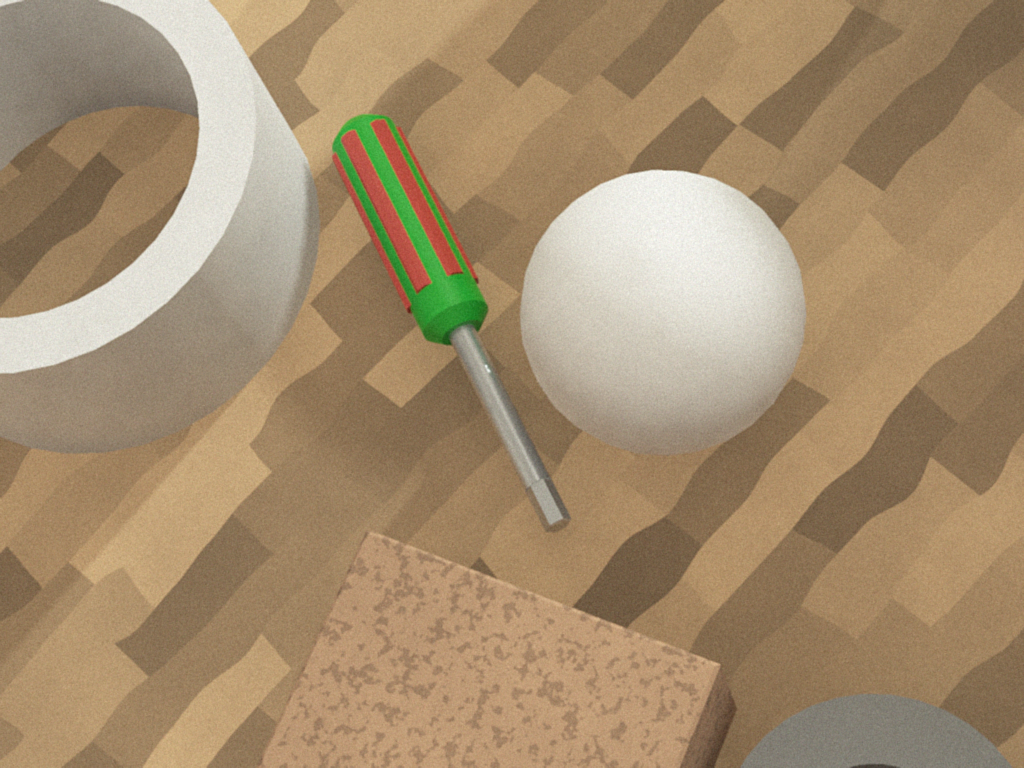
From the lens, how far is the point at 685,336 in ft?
1.181

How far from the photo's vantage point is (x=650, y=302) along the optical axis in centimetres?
36.0

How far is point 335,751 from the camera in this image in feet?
1.167

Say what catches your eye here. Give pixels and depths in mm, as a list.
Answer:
- ball (663, 312): 359 mm

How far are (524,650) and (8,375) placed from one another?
0.119m

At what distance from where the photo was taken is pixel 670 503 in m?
0.403

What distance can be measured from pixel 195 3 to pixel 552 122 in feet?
0.277

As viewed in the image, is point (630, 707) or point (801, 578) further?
point (801, 578)

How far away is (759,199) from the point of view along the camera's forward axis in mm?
425

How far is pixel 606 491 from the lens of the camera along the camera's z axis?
0.406 metres

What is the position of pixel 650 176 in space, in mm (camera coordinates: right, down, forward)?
(27, -40, 377)

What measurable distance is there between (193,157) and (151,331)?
0.077 m

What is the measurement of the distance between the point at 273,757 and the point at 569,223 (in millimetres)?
115

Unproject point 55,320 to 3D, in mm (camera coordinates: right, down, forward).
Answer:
(-92, -13, 390)

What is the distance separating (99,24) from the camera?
42.9 cm

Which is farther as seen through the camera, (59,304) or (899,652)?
(59,304)

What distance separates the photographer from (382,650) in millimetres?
361

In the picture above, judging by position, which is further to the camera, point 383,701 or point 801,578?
point 801,578
